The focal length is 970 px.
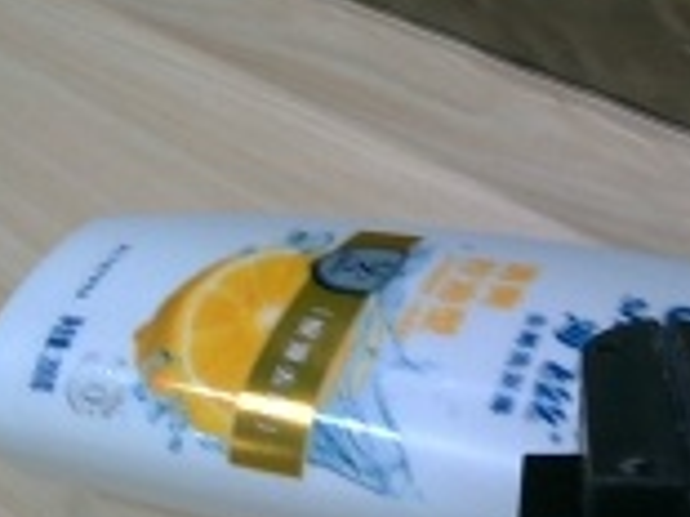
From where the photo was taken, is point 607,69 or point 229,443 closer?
point 229,443

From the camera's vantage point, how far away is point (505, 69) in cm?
23.2

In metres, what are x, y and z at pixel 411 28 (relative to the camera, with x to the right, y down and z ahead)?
(0.018, -0.058, 0.253)

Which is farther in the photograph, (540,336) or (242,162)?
(242,162)

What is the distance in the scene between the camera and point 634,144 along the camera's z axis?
0.203 m

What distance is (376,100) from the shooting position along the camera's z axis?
24.1 centimetres

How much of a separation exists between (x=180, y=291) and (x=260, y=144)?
81mm

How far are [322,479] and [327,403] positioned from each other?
0.037 ft

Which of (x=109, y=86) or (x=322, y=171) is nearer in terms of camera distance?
(x=322, y=171)

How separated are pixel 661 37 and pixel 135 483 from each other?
12.5cm

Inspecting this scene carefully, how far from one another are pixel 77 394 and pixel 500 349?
71 mm

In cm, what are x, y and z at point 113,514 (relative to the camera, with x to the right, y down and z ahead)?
(-4.2, 4.9, 19.5)

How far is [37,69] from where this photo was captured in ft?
0.974

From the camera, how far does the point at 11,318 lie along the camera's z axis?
0.182 meters

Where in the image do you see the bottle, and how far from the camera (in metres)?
[358,385], 0.148 metres

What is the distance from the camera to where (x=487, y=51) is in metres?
0.236

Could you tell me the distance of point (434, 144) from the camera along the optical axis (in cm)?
22.4

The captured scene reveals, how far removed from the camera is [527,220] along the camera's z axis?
201 millimetres
